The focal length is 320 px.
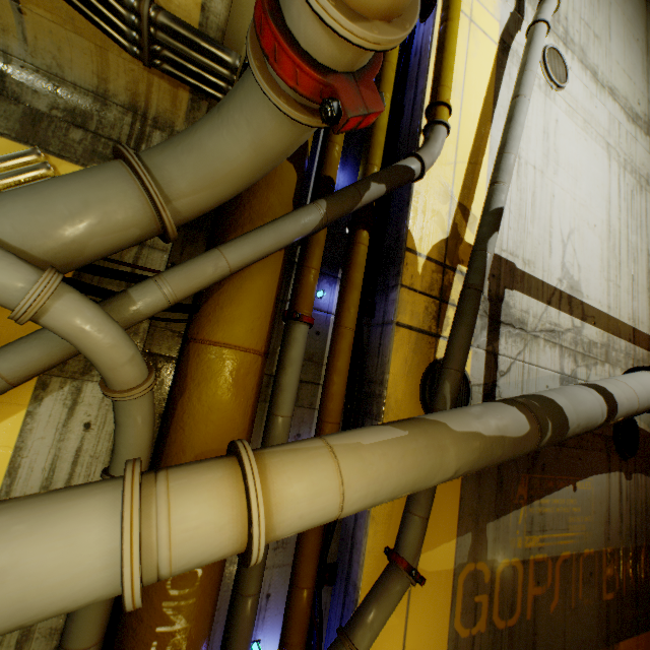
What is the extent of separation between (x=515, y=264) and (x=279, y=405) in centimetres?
416

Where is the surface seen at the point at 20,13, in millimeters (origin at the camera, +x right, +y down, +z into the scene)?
(-1965, -2011, 2100)

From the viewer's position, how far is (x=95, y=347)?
1826 mm

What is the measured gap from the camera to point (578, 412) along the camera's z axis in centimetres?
314

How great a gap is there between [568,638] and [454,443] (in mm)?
5045

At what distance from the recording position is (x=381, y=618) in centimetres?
285

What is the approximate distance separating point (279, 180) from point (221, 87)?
0.82 metres

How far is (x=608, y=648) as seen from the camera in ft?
16.9

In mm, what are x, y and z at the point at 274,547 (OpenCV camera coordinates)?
(-514, 2279, 3322)

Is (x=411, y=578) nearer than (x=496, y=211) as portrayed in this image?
Yes

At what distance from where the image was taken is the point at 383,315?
13.0 ft

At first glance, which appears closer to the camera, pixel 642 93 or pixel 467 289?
pixel 467 289

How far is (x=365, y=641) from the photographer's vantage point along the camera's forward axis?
109 inches

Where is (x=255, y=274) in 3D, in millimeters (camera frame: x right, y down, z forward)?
(-590, -426, 2756)

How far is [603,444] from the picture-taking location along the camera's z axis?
5.65 meters

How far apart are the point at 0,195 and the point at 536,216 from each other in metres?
6.42

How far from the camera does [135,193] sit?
1.97 meters

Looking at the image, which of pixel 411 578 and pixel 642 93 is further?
pixel 642 93

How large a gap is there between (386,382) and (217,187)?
8.34ft

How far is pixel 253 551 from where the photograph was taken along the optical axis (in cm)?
159

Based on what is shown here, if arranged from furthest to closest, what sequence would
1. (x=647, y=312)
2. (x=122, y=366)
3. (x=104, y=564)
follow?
(x=647, y=312) > (x=122, y=366) > (x=104, y=564)

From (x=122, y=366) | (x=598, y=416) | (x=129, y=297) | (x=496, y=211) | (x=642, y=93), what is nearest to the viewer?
(x=122, y=366)

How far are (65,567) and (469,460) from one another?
2.37m
